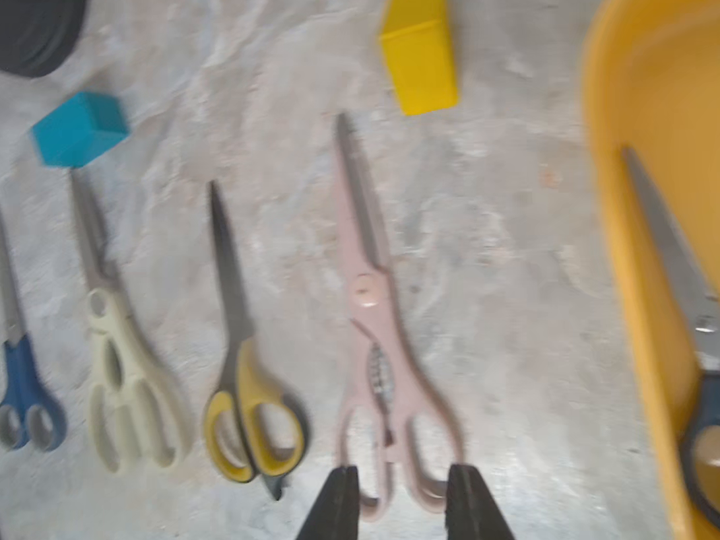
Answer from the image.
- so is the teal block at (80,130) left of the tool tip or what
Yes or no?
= Yes
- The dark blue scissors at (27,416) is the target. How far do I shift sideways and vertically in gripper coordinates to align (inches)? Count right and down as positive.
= [-11.5, 7.4]
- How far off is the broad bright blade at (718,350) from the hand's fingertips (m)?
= 0.163
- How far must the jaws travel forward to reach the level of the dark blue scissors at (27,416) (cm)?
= 17.7
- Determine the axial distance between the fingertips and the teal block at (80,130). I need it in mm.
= 206
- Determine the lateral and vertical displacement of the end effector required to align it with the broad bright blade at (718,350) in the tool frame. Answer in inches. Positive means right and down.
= [5.2, 1.7]
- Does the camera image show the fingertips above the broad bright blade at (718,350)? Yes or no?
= No
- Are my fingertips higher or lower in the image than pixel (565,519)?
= Higher
